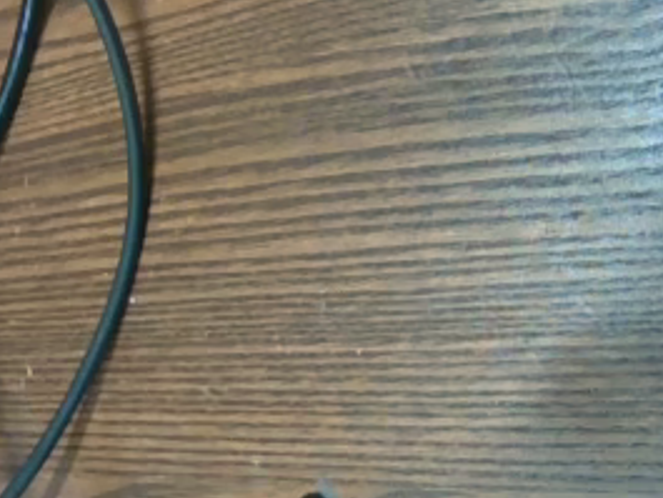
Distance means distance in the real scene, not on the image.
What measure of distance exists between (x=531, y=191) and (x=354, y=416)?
62 mm

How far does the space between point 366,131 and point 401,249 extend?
0.026m

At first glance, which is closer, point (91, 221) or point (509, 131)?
point (509, 131)

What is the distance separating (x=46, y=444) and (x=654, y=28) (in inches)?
6.94

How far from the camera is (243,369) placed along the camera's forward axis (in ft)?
0.623

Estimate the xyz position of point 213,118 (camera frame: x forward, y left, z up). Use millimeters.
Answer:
(188, 27, 30)

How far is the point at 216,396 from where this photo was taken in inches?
7.64

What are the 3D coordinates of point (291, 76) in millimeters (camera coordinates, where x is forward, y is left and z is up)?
(177, 8, 38)

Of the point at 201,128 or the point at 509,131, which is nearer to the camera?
the point at 509,131

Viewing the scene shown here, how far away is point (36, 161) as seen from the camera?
8.48 inches

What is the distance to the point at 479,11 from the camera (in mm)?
156

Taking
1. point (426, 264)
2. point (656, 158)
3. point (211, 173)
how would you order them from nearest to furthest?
point (656, 158) < point (426, 264) < point (211, 173)

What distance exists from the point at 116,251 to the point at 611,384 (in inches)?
4.81

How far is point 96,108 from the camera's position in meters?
0.205

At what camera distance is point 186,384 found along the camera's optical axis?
198 millimetres

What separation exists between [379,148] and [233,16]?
0.047 m

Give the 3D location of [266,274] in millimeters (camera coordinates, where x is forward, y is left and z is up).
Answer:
(185, 14, -6)

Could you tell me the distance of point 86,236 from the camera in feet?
0.687

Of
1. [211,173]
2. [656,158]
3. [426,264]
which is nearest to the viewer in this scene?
[656,158]

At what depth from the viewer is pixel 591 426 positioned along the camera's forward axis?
0.152 metres

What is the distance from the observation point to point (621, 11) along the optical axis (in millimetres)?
144

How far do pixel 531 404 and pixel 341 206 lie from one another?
0.057m
